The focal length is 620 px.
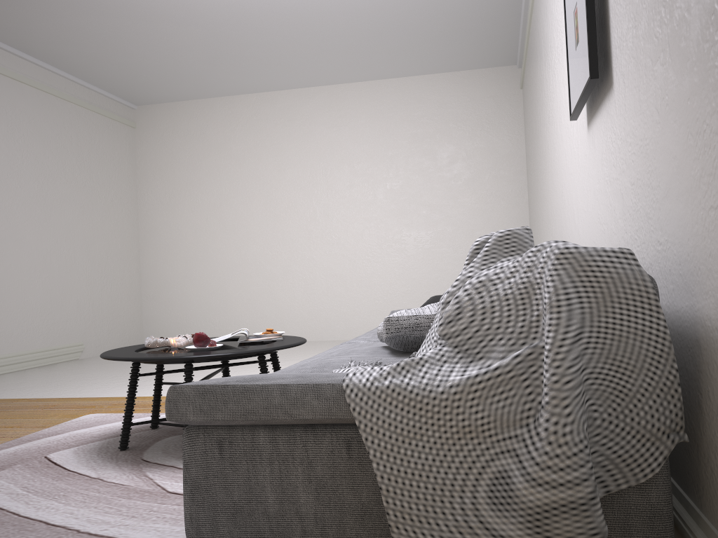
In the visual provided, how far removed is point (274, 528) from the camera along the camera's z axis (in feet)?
4.57

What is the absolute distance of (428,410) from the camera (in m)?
1.28

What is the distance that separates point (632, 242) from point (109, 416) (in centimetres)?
299

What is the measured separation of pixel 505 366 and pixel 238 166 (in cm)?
727

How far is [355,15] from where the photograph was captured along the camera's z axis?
5.82m

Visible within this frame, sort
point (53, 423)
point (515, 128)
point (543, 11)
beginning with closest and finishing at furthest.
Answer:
point (53, 423) → point (543, 11) → point (515, 128)

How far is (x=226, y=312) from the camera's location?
8.05 meters

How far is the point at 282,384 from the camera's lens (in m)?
1.36

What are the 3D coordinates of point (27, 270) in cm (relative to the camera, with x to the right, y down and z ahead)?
(-360, 0, 628)

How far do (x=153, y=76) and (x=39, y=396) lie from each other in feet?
13.5

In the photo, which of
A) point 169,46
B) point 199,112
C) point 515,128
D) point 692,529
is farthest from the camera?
point 199,112

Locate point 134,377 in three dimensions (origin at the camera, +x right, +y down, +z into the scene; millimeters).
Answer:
(-1116, 486, 2787)

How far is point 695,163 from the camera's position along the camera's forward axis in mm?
1251

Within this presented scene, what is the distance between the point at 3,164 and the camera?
605cm

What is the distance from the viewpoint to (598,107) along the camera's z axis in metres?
2.32

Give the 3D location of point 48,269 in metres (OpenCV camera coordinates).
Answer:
(-3.55, 0.00, 6.57)

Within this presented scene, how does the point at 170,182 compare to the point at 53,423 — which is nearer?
the point at 53,423

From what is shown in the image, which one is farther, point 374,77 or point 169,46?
point 374,77

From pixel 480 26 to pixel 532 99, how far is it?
104 centimetres

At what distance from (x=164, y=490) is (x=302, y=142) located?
6191 mm

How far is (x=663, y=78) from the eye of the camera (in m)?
1.45

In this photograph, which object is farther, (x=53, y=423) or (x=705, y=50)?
(x=53, y=423)

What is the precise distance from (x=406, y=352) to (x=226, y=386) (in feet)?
2.94
